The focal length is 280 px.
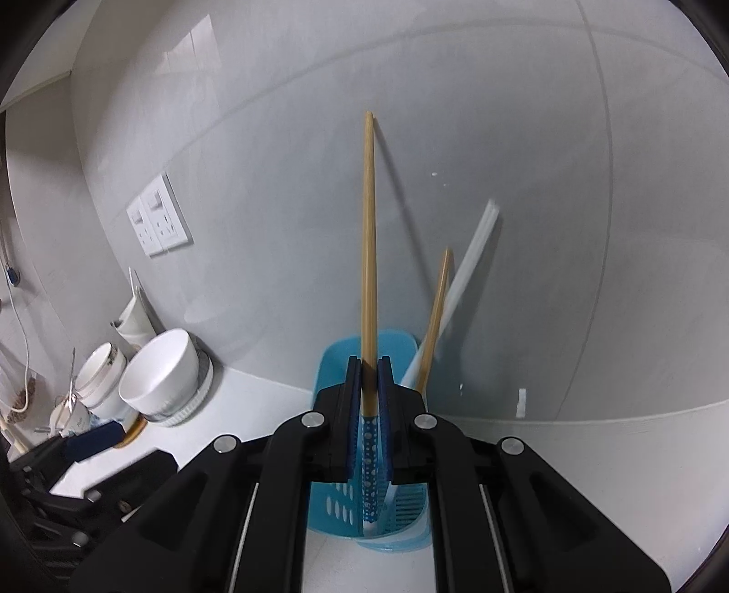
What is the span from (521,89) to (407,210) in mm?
104

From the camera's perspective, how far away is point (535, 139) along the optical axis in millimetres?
115

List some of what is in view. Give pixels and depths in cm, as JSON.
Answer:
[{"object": "bamboo chopstick", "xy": [369, 228], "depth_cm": 13.6}, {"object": "blue slotted utensil holder", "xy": [335, 365], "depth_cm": 23.6}]

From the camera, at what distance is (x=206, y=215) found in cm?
24.3

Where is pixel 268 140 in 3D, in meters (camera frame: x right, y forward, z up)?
(-0.074, 0.172, 0.115)

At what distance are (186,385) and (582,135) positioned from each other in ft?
1.779

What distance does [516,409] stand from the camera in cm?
24.4

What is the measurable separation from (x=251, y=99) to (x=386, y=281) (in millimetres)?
175

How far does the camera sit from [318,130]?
15.7 cm

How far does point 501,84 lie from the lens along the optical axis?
0.103 metres

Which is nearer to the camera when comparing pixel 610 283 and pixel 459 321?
pixel 610 283

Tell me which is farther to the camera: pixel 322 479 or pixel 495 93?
pixel 495 93

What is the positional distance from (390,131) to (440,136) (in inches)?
1.16

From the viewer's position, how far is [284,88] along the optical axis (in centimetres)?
14.4

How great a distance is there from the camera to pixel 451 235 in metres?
0.170

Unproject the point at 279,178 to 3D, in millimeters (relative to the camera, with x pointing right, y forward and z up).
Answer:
(-67, 189, 89)

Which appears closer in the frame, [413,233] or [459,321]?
[413,233]

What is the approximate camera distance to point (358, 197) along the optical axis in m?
0.178
